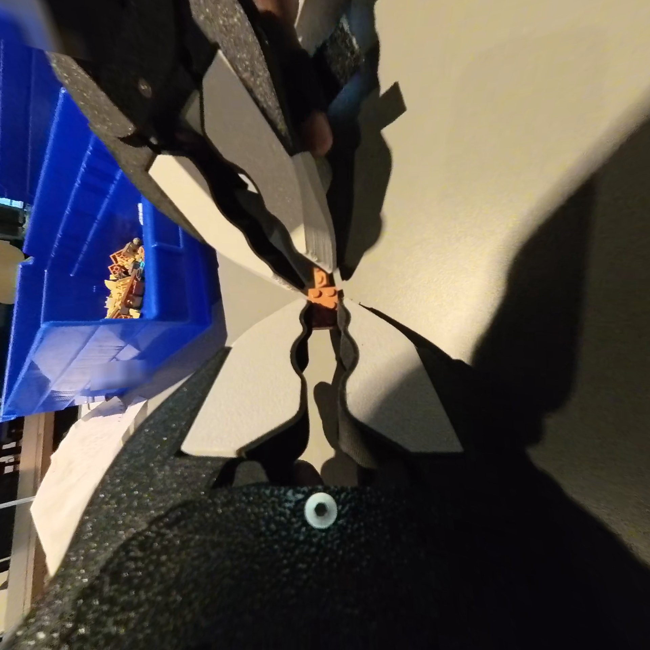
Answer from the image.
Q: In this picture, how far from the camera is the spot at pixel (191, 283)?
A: 22.4 centimeters
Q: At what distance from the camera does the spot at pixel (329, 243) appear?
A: 13.4 centimeters
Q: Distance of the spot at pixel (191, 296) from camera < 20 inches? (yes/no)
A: Yes
